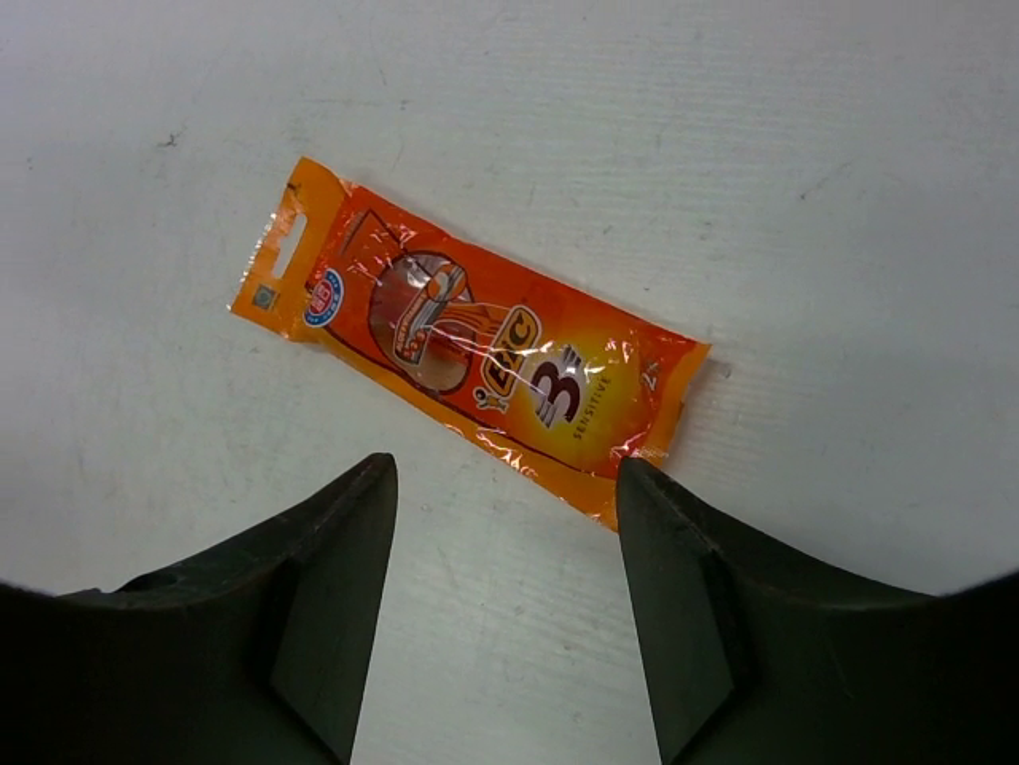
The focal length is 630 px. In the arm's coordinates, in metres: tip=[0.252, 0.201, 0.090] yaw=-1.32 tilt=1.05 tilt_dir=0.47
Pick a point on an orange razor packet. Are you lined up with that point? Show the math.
Orange razor packet: at (553, 378)
Where the gripper would land if lowered vertically: (573, 462)
Error right in the picture ≈ -0.006 m
Error up in the picture ≈ 0.029 m
Picture right, in the arm's axes = (cos(yaw), sin(yaw)) = (cos(-1.32), sin(-1.32)) = (0.248, -0.969)
Picture up, in the arm's axes = (-sin(yaw), cos(yaw)) = (0.969, 0.248)
Move = error right · picture right + error up · picture up = -0.006 · (0.248, -0.969) + 0.029 · (0.969, 0.248) = (0.027, 0.013) m
Goal = tip + move = (0.252, 0.201) + (0.027, 0.013) = (0.279, 0.214) m
Length of the move = √(0.027² + 0.013²) = 0.030 m
Lined up (within 0.02 m)? 0.030 ≥ 0.02, so no
